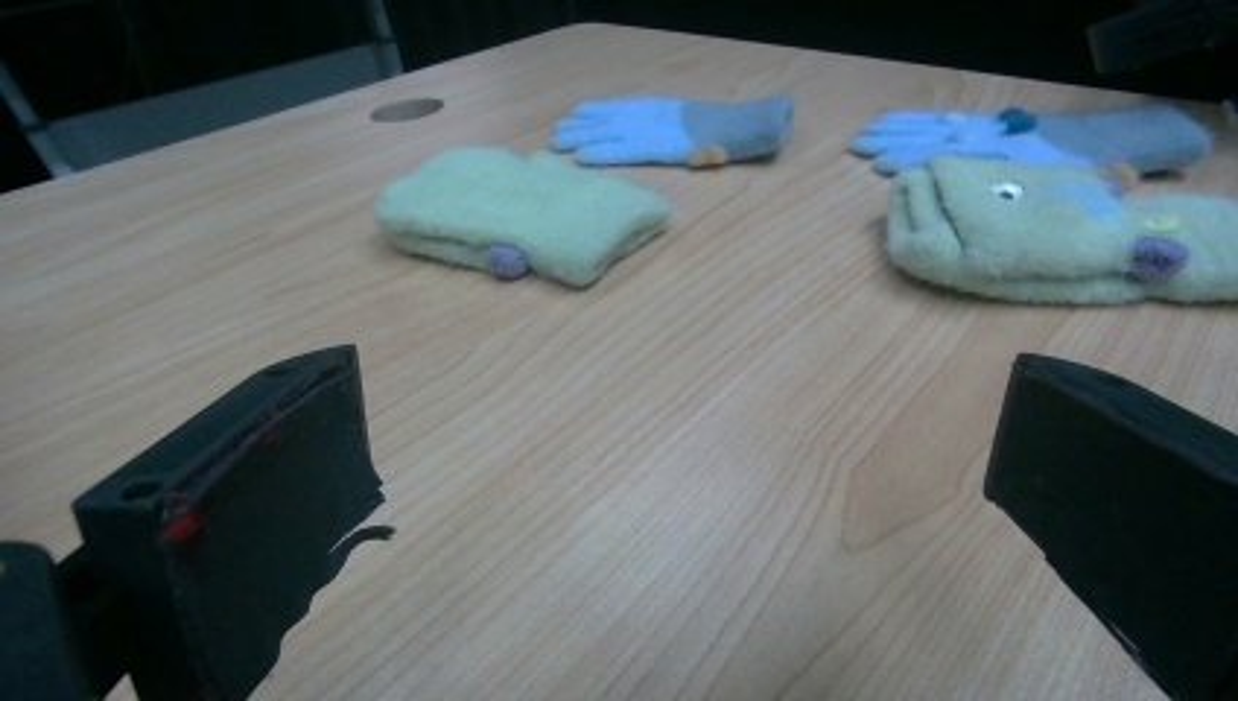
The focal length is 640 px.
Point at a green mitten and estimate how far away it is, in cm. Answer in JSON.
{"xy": [497, 211], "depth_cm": 25.3}
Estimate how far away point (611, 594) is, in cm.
14.0
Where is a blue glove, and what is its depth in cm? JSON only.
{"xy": [629, 129], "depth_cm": 34.1}
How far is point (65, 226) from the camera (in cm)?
32.0
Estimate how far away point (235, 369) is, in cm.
21.4
